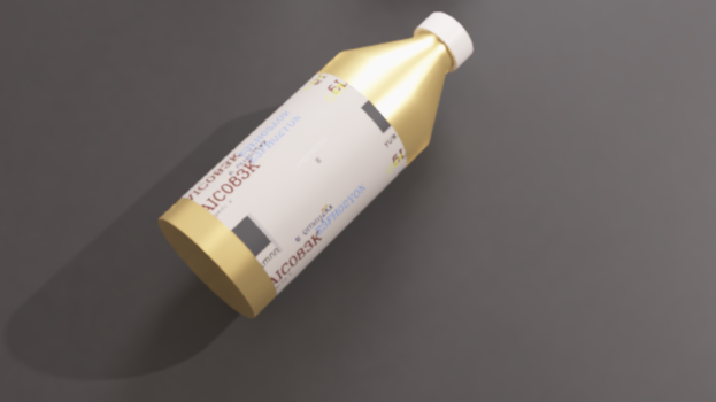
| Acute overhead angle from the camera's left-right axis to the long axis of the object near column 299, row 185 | 47 deg |
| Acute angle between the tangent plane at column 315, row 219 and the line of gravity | 34 deg |
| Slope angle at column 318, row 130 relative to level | 2 deg |
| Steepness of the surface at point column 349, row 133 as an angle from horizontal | 22 deg |
